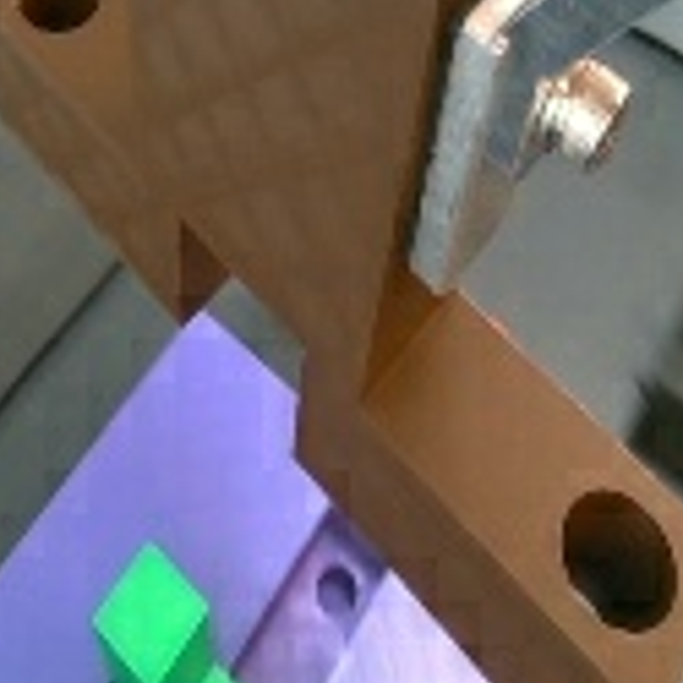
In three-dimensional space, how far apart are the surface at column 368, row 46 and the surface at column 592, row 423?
8.1 cm.
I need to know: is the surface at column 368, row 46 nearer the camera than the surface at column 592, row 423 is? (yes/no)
Yes.
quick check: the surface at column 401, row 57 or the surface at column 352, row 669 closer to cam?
The surface at column 401, row 57.
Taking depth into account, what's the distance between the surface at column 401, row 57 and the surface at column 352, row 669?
27.5 cm.
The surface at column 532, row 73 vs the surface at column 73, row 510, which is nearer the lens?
The surface at column 532, row 73.
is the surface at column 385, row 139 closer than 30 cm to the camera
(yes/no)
Yes.
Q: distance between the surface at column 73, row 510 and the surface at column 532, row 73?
31.0 cm.
